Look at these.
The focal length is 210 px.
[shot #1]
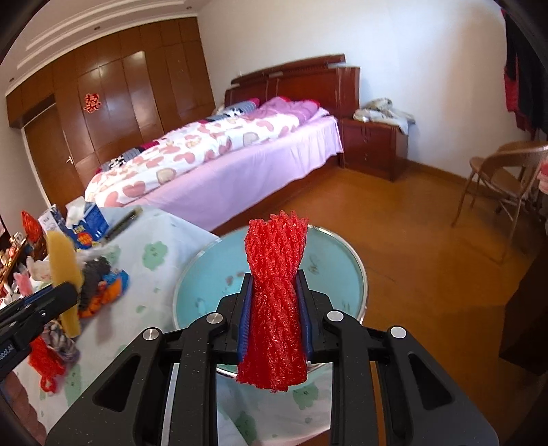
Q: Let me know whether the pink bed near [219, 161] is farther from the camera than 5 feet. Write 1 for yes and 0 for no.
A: 0
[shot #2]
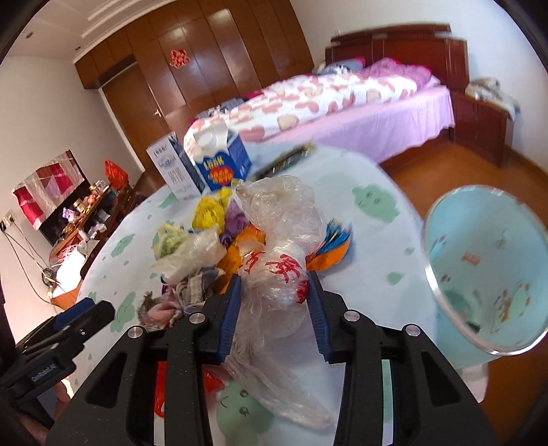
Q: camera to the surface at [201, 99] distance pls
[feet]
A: 9.0 feet
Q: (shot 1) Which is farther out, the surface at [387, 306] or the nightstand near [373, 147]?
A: the nightstand near [373, 147]
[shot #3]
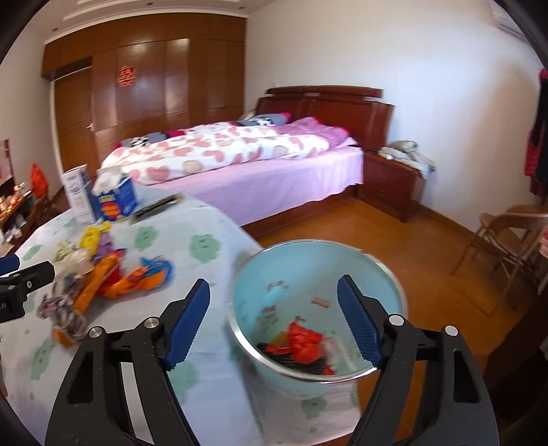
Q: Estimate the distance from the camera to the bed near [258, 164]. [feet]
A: 3.9 feet
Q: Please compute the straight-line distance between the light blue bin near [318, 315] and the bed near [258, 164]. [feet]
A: 3.2 feet
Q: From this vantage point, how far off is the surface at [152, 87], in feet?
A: 7.8 feet
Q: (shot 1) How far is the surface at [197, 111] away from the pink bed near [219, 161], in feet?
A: 9.4 feet
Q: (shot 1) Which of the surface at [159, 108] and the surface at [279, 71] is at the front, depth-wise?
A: the surface at [279, 71]
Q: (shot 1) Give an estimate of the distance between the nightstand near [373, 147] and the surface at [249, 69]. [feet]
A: 7.0 feet
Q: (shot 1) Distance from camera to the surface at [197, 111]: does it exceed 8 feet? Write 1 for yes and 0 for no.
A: 1
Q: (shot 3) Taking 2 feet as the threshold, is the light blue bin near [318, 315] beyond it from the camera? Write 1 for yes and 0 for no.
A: 0
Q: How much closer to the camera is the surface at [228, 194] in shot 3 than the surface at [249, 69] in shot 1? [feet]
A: 4.3 feet
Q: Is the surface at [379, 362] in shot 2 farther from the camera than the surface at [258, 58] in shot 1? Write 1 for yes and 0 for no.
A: 0
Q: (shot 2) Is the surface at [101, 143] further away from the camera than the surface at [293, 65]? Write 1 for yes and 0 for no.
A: 0
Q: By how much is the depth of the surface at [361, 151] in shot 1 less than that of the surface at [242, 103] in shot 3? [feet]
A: 6.1 feet
